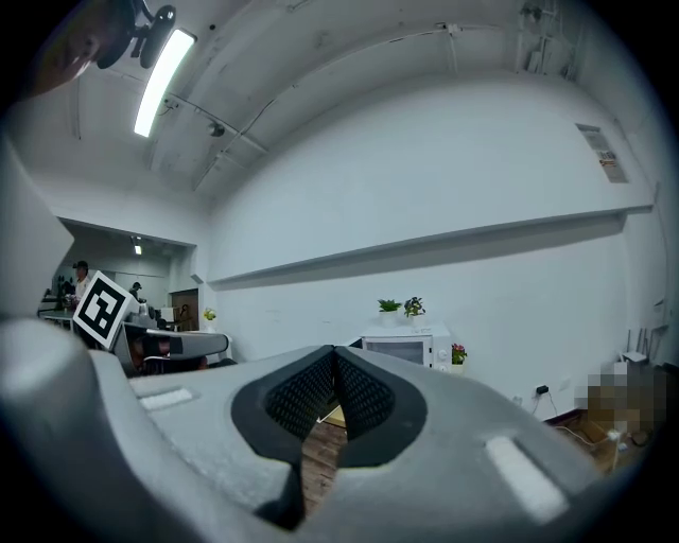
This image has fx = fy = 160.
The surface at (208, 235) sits 2.4 m from the camera.
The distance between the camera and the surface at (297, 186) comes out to 1.4 m.
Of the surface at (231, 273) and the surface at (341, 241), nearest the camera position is the surface at (341, 241).
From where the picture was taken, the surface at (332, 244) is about 1.1 m away.
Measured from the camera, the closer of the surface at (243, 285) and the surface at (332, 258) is the surface at (332, 258).
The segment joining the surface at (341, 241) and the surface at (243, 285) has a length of 1.5 m.
